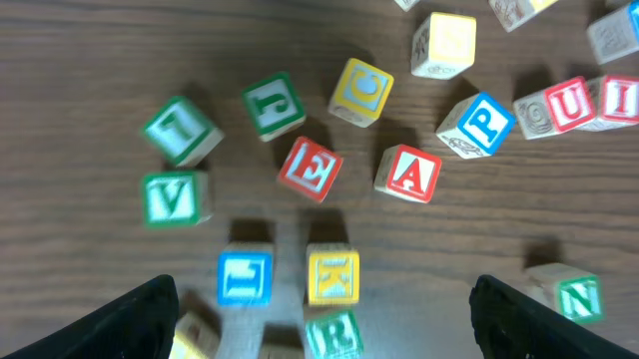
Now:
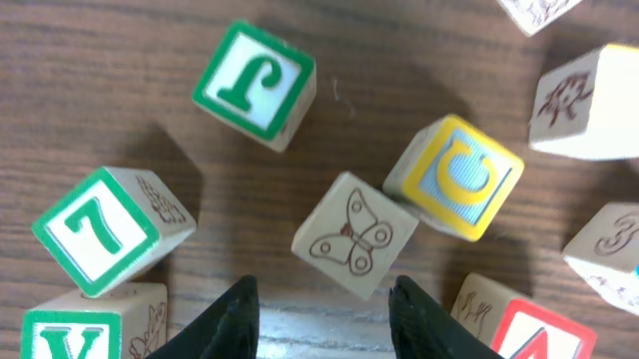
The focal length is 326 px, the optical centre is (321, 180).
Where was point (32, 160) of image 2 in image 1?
[115, 107]
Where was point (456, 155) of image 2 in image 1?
[359, 77]
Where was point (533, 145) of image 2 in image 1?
[413, 73]
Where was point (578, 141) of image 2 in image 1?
[428, 64]
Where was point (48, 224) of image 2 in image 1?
[149, 128]
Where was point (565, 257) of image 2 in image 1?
[437, 135]
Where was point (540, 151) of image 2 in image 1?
[417, 76]
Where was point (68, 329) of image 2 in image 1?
[167, 183]
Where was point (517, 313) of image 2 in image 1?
[402, 152]
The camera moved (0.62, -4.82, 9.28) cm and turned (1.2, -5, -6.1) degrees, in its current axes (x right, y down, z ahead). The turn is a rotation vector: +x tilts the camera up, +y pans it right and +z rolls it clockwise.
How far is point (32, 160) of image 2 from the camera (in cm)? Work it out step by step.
In image 1: (115, 107)
Lens distortion: small
Corrected for the turn = (115, 107) rotated by (-1.2, 5, 6.1) degrees = (162, 99)
Parallax in x = 162 - 32 = 130 px
Pixels from centre = 162 - 321 = -159 px
Depth = (focal length × move right - pixels from centre × move ahead) / parallax = (326 × 0.62 - (-159) × 9.28) / 130 = (202.12 - (-1475.52)) / 130 = 1677.64 / 130 = 12.9 cm
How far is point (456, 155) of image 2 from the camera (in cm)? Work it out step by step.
In image 1: (359, 77)
Lens distortion: small
Corrected for the turn = (359, 77) rotated by (-1.2, 5, 6.1) degrees = (398, 89)
Parallax in y = 89 - 155 = -66 px
Pixels from centre = 89 - 180 = -91 px
Depth = (focal length × move down - pixels from centre × move ahead) / parallax = (326 × (-4.82) - (-91) × 9.28) / (-66) = (-1571.32 - (-844.48)) / (-66) = -726.84 / (-66) = 11.0 cm
